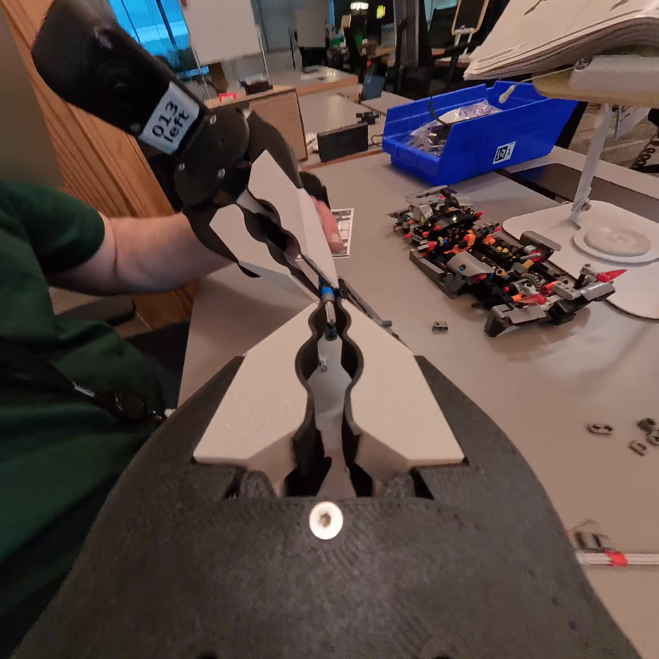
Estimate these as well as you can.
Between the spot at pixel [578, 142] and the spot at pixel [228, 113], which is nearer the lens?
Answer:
The nearer one is the spot at pixel [228, 113].
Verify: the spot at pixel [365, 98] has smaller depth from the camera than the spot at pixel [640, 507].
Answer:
No
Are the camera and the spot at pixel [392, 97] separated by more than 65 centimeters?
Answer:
Yes
